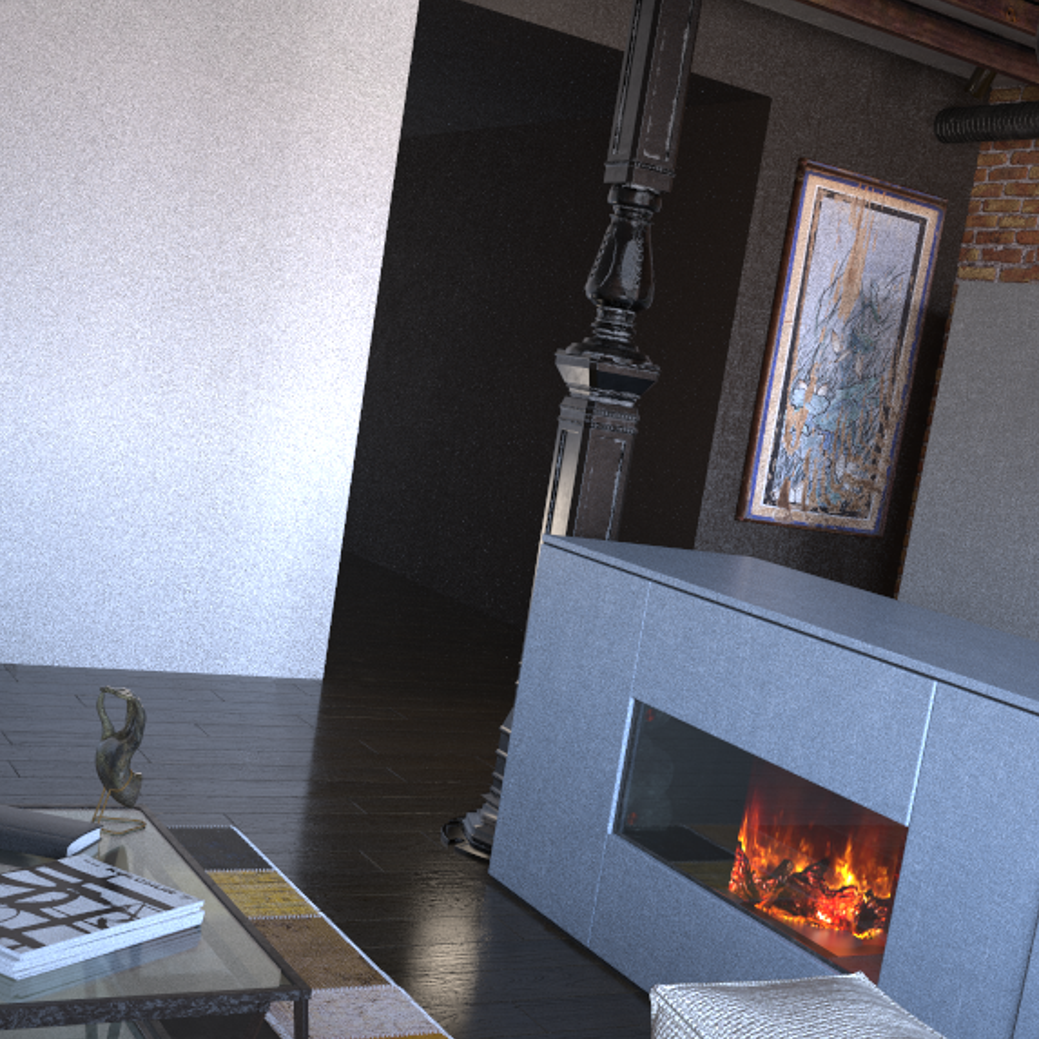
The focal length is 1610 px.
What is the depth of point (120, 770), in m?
2.409
